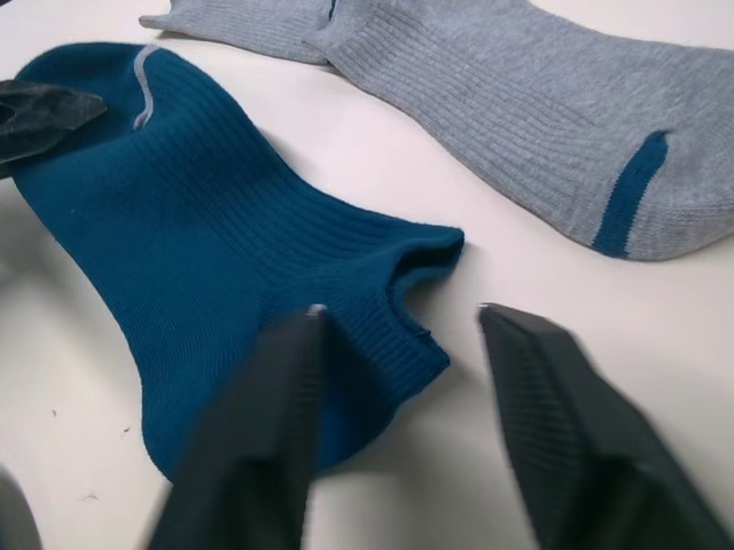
Measured in 3D, the distance from pixel (681, 282) to pixel (361, 370) is 8 cm.
Of pixel (361, 370) and pixel (112, 159), the one with the larger depth is pixel (112, 159).
Taking depth into account, pixel (92, 170) and pixel (434, 87) are 12 cm apart.
